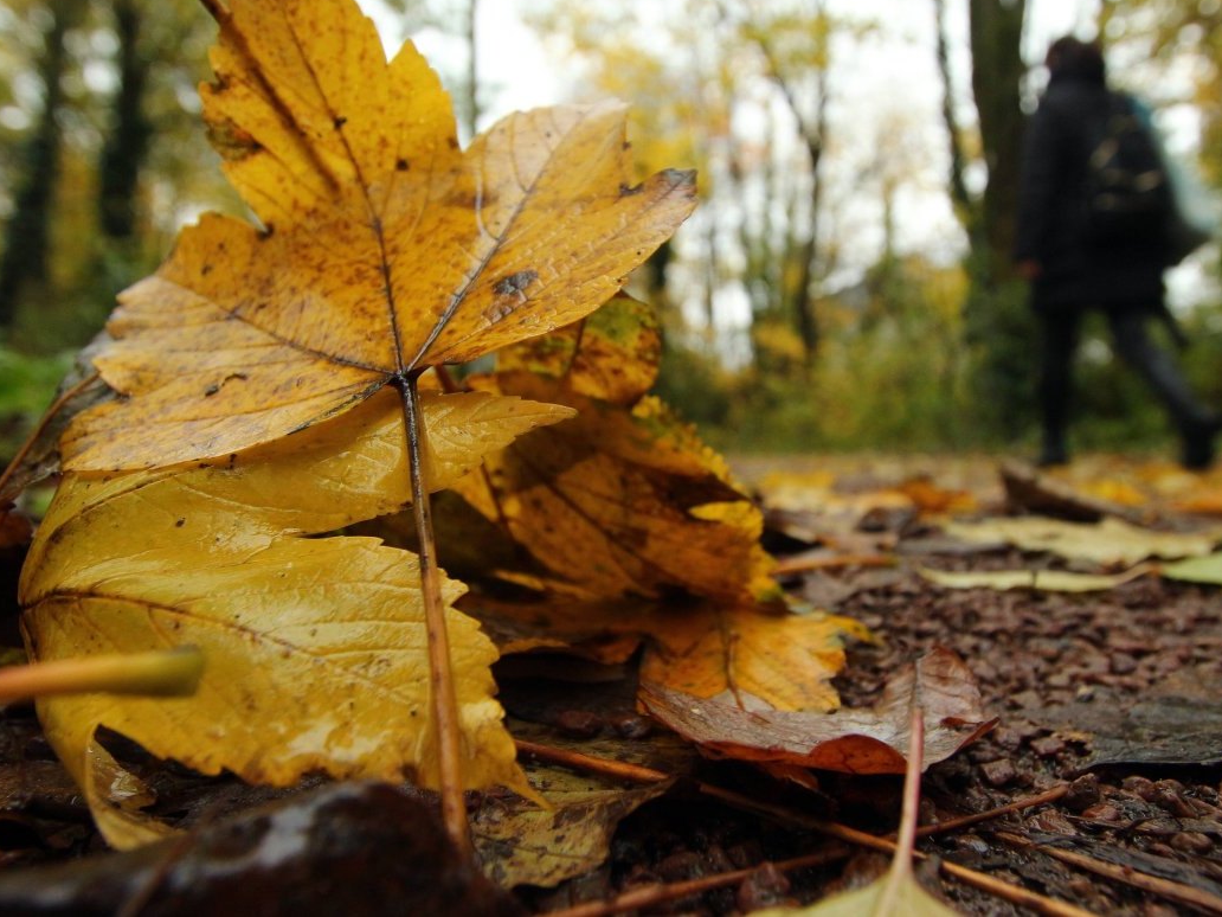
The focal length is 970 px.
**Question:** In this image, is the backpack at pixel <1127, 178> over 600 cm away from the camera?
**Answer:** no

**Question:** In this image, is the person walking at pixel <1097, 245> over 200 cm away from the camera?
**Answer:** yes

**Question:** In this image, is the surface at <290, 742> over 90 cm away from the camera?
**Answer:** no

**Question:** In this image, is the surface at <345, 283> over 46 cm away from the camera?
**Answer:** yes

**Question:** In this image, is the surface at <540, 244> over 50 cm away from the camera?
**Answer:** yes

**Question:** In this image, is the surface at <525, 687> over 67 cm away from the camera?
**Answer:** yes

